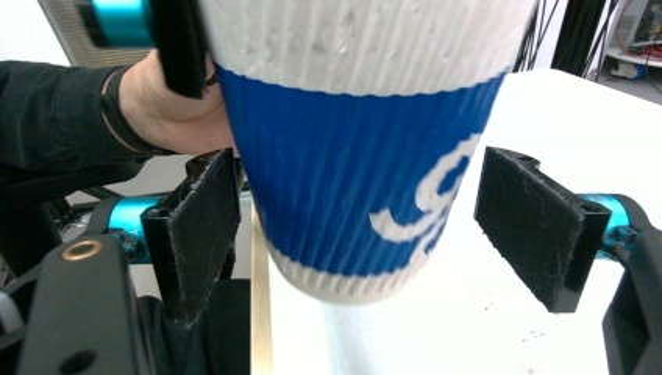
Less than 400 mm from the camera: is that where point (437, 341) is? Answer: Yep
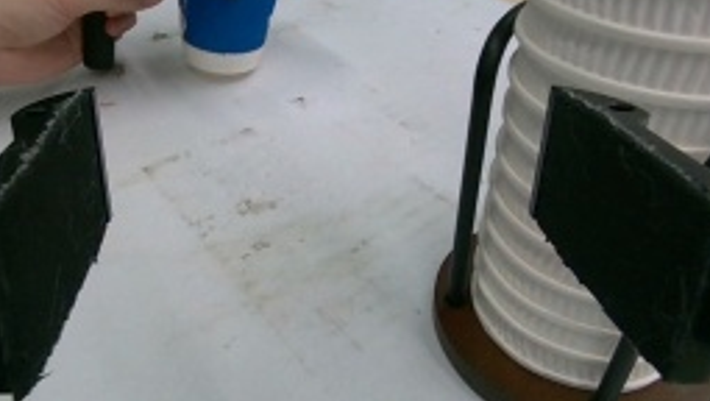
Less than 700 mm from the camera: is that where point (444, 232) is? Answer: Yep
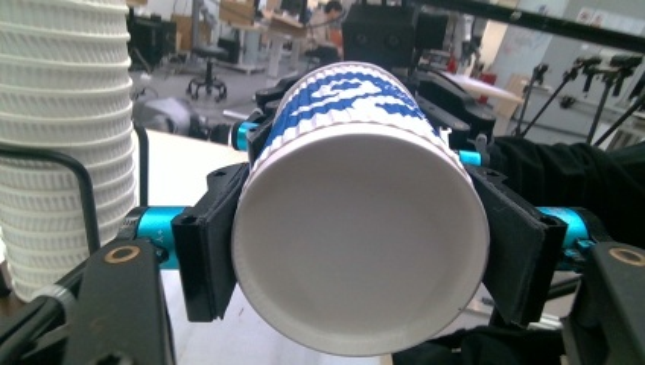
Less than 100 mm from the camera: is that where point (107, 53) is? Answer: Nope
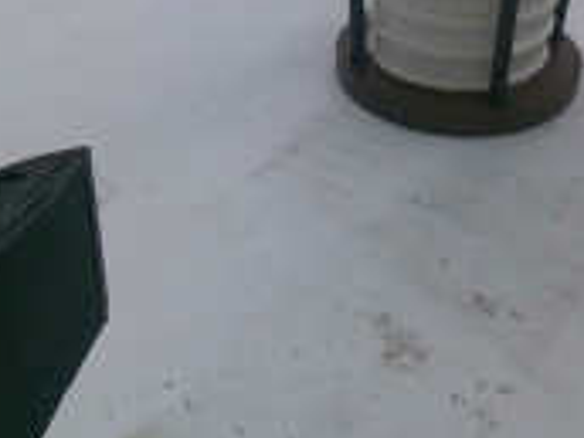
Less than 400 mm from the camera: is that where point (256, 436) is? Answer: Yep
